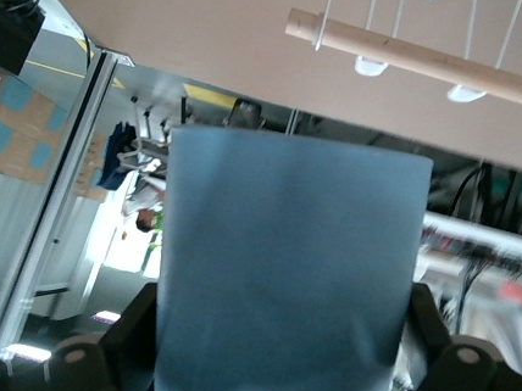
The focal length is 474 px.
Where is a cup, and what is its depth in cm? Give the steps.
Position in the image: (287, 257)
Edge pixels: (160, 274), (409, 293)
Apparent size = sqrt((409 - 160)^2 + (293 - 274)^2) = 250 px
True size ≈ 6.6 cm
Distance = focal length * true size / apparent size = 474 * 6.6 / 250 = 12.5 cm
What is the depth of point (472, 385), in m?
0.099
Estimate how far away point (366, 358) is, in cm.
12.1
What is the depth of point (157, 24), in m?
0.729
